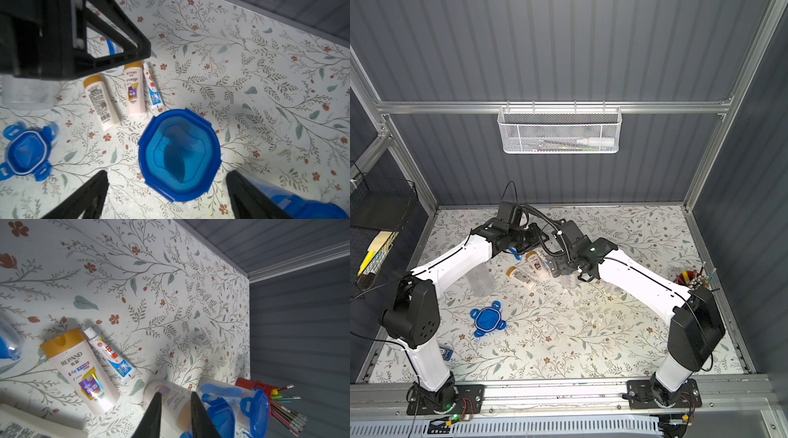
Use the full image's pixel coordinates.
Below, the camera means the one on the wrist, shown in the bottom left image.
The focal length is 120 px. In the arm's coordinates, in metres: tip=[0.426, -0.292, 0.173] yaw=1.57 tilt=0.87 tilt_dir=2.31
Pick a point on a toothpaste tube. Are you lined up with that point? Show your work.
Toothpaste tube: at (112, 357)
Spot straight below the gripper: (118, 366)
Offset right in the image ≈ -0.012 m
Offset up in the image ≈ 0.016 m
Image right, in the arm's axes = (cos(yaw), sin(yaw)) = (cos(1.57), sin(1.57)) = (0.001, 1.000)
Image up, in the arm's axes = (-sin(yaw), cos(yaw)) = (-1.000, 0.001)
Move = offset right × image right + offset up × image up = -0.012 × (0.001, 1.000) + 0.016 × (-1.000, 0.001) = (-0.016, -0.012) m
Target = tip + move = (0.426, -0.292) + (-0.016, -0.012) = (0.410, -0.304) m
Distance to move = √((-0.016)² + (-0.012)²) = 0.02000 m
Lined up (within 0.02 m)? 0.02000 ≥ 0.02, so no
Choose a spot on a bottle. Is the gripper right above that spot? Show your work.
Bottle: at (176, 401)
Spot straight below the gripper: (118, 366)
Offset right in the image ≈ 0.058 m
Offset up in the image ≈ -0.043 m
Image right, in the arm's axes = (cos(yaw), sin(yaw)) = (cos(1.57), sin(1.57)) = (0.001, 1.000)
Image up, in the arm's axes = (-sin(yaw), cos(yaw)) = (-1.000, 0.001)
Move = offset right × image right + offset up × image up = 0.058 × (0.001, 1.000) + (-0.043) × (-1.000, 0.001) = (0.043, 0.058) m
Target = tip + move = (0.426, -0.292) + (0.043, 0.058) = (0.469, -0.234) m
Distance to move = √(0.043² + 0.058²) = 0.072 m
Lined up (within 0.02 m)? 0.072 ≥ 0.02, so no
